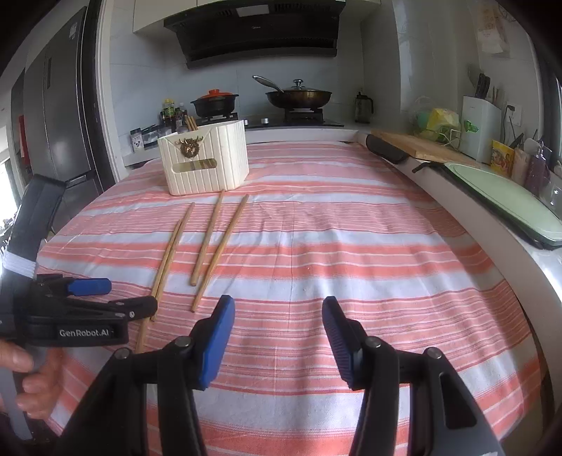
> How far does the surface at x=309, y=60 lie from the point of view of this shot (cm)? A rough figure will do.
95
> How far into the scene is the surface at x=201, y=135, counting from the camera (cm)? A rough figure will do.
33
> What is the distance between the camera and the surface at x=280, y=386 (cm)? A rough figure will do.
12
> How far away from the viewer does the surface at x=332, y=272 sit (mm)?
207
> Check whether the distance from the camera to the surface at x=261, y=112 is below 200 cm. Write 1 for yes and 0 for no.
1
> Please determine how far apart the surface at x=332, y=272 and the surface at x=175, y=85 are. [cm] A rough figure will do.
153
